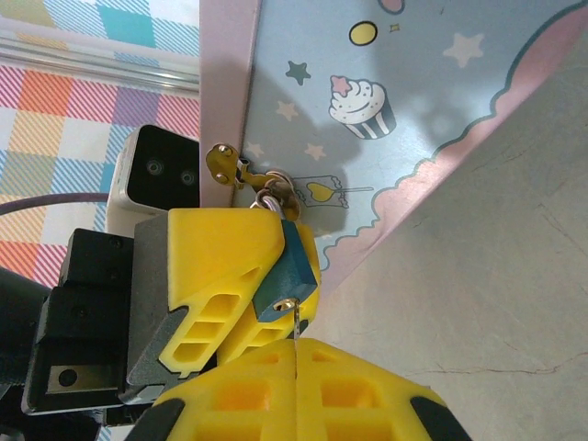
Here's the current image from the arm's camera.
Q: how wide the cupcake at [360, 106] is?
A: 1.5 cm
